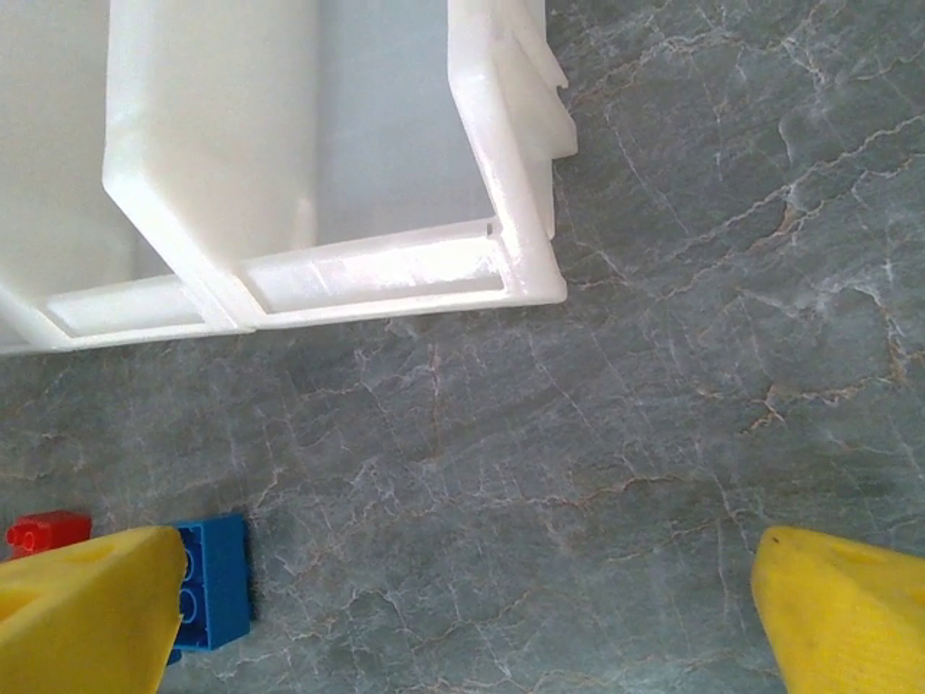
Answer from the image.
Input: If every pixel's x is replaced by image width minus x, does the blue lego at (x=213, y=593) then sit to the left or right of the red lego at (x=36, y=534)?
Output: left
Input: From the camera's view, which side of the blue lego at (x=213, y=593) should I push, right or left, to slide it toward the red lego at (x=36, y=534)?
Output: right
